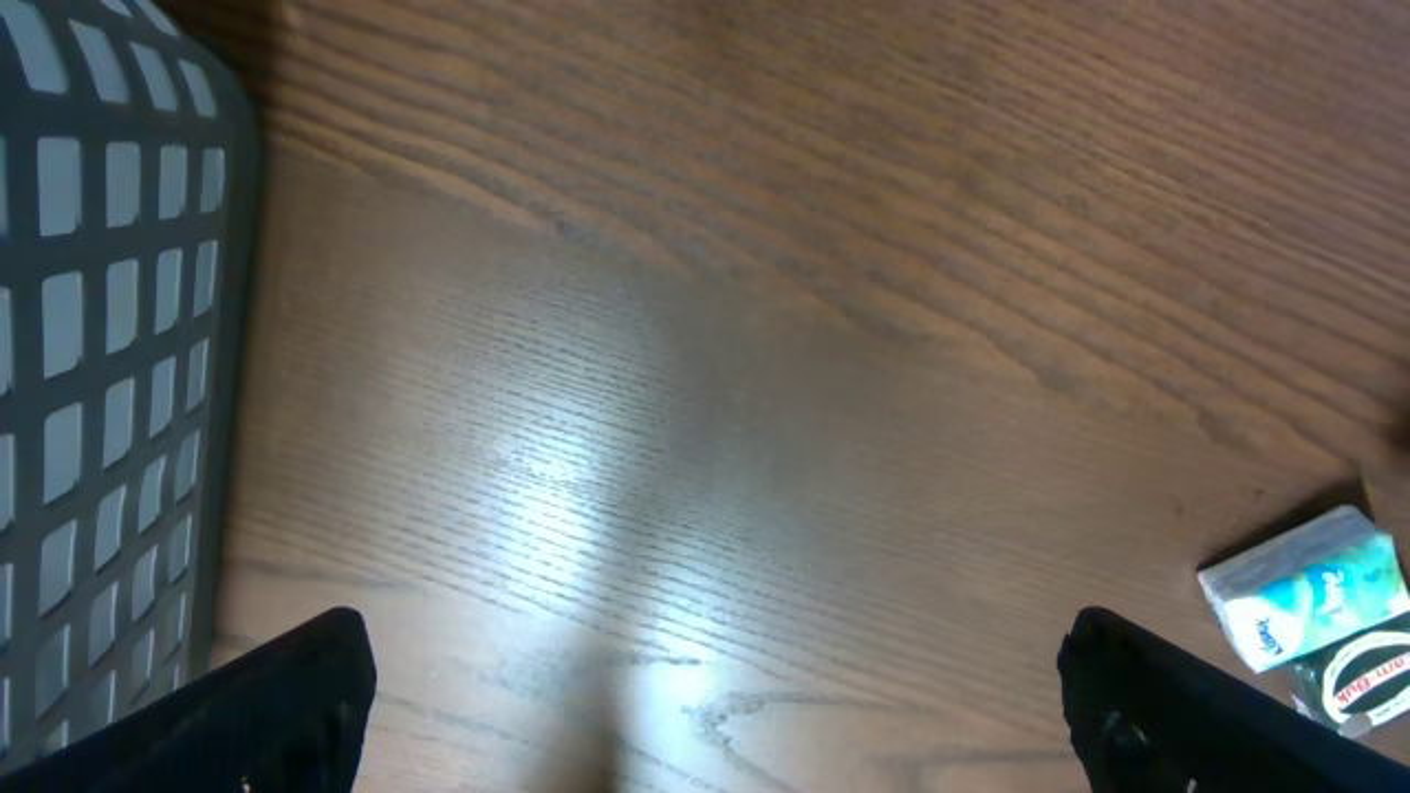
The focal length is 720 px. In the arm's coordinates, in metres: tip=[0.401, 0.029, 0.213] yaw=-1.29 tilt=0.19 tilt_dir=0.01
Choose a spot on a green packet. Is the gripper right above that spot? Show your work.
Green packet: pixel (1305, 591)
Spot straight below the gripper: (680, 341)
Error right in the image ≈ 0.287 m
Error up in the image ≈ -0.113 m
Image right, in the arm's axes = (cos(yaw), sin(yaw)) = (cos(-1.29), sin(-1.29)) = (0.277, -0.961)
Image up, in the arm's axes = (-sin(yaw), cos(yaw)) = (0.961, 0.277)
Move = error right * image right + error up * image up = 0.287 * (0.277, -0.961) + (-0.113) * (0.961, 0.277) = (-0.029, -0.307) m
Target = tip + move = (0.401, 0.029) + (-0.029, -0.307) = (0.372, -0.278) m
Length of the move = sqrt((-0.029)^2 + (-0.307)^2) = 0.308 m
Lined up (within 0.02 m)? 0.308 >= 0.02, so no
